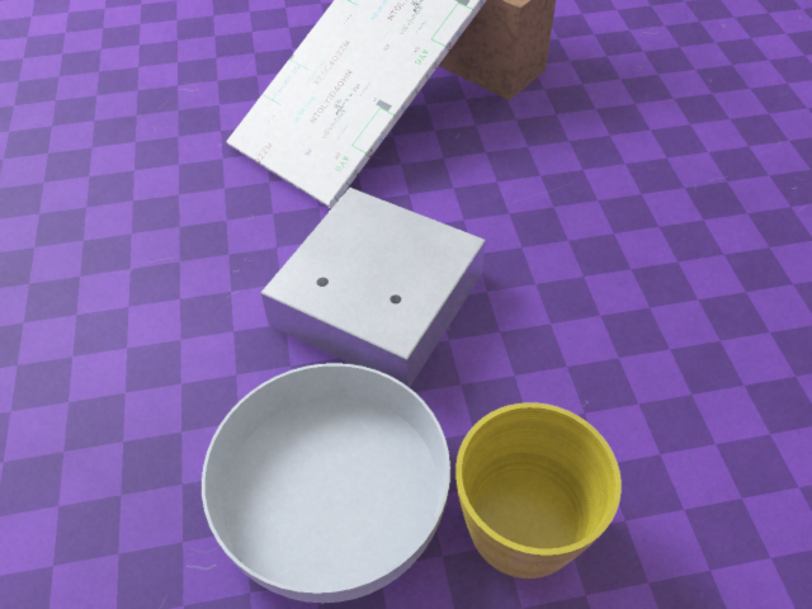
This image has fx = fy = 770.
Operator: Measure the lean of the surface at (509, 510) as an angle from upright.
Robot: About 90°.
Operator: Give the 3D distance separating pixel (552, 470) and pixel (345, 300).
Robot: About 9.8 centimetres.
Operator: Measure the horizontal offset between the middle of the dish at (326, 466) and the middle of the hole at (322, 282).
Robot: About 7.8 centimetres.
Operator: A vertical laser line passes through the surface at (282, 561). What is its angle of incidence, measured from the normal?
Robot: About 0°.
